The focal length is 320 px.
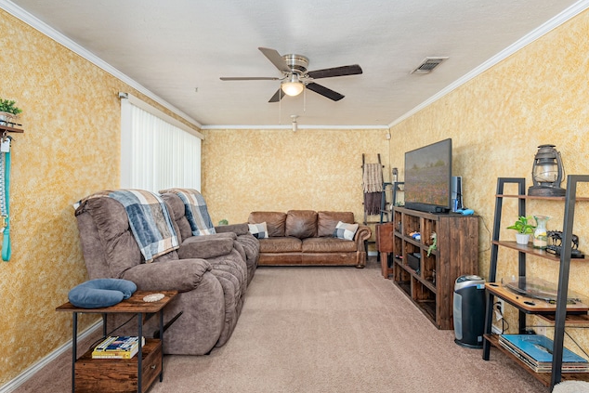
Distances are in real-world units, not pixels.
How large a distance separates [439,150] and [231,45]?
219 centimetres

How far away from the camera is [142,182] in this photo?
3817mm

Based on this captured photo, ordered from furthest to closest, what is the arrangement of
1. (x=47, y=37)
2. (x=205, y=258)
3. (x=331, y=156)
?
(x=331, y=156) > (x=205, y=258) > (x=47, y=37)

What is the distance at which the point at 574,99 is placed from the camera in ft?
6.78

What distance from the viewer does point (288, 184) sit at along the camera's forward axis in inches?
240

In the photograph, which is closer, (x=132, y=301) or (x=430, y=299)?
(x=132, y=301)

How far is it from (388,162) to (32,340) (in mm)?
5525

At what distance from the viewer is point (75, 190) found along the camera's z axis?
266 cm

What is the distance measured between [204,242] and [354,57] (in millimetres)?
2290

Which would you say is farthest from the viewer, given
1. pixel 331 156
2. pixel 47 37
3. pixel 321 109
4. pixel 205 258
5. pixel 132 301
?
pixel 331 156

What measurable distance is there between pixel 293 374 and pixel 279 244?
3.08m

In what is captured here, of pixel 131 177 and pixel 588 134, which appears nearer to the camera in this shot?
pixel 588 134

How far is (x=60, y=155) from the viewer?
8.15 ft

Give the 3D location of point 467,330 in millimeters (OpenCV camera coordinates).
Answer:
(1386, 1070, 2553)

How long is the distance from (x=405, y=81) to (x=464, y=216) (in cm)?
158

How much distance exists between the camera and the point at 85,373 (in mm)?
1841

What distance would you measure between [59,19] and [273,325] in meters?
2.91

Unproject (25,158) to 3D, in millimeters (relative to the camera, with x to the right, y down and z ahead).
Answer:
(-1824, -258, 2155)

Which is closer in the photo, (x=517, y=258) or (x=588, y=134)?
(x=588, y=134)

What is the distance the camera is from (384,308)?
11.0 feet

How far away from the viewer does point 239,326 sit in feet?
9.56

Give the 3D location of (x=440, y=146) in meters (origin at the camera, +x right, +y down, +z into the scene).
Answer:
(1.45, -0.50, 3.17)

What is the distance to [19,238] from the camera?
2.11m
